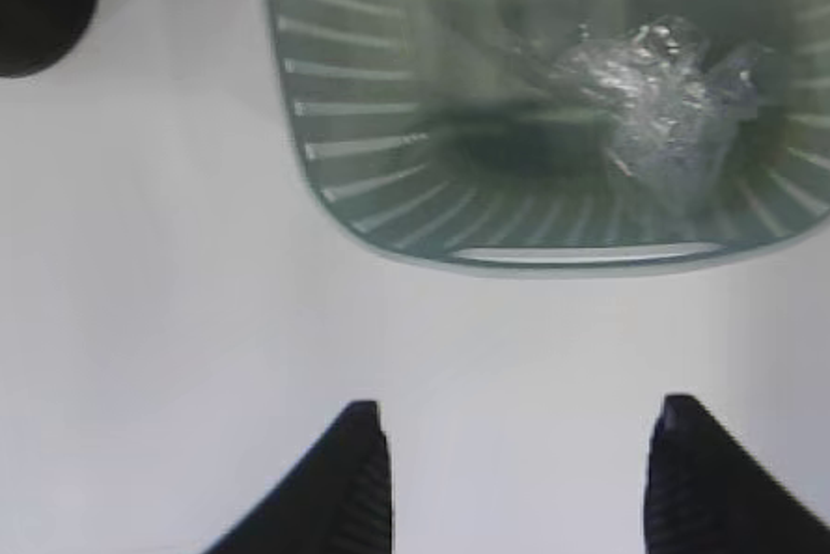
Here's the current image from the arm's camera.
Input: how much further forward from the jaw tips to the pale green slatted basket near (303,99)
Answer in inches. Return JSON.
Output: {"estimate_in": 5}
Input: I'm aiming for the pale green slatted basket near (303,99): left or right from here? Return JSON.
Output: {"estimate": "left"}
